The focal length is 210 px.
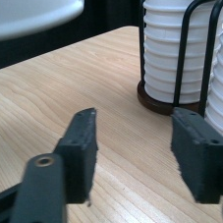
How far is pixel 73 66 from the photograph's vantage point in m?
0.409

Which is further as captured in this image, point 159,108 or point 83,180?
point 159,108

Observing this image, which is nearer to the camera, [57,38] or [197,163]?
[197,163]

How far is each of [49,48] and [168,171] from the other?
3.902ft

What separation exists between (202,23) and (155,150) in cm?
12.9

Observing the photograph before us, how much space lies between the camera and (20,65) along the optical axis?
44.2cm

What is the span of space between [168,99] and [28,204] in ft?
0.726

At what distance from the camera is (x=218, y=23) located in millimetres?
190

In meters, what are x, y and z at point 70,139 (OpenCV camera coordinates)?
(-0.014, 0.010, 0.076)

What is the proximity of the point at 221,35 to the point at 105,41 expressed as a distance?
1.218ft

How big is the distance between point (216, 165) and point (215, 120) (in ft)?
0.449

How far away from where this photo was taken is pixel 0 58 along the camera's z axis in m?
1.091

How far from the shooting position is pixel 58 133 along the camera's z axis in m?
0.252

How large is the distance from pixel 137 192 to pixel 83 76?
0.240 m

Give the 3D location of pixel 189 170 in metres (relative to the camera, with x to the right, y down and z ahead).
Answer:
(0.030, 0.023, 0.082)

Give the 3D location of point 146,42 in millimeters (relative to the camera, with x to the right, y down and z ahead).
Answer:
(41, -79, 244)

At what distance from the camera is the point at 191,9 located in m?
0.182

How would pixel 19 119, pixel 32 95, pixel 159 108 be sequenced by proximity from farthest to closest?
pixel 32 95 > pixel 19 119 > pixel 159 108

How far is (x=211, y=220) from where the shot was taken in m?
0.153

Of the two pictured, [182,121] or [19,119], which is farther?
[19,119]

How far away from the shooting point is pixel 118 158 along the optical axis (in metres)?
0.211

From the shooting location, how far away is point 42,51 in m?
1.214

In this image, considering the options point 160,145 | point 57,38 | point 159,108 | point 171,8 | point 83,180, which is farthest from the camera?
point 57,38
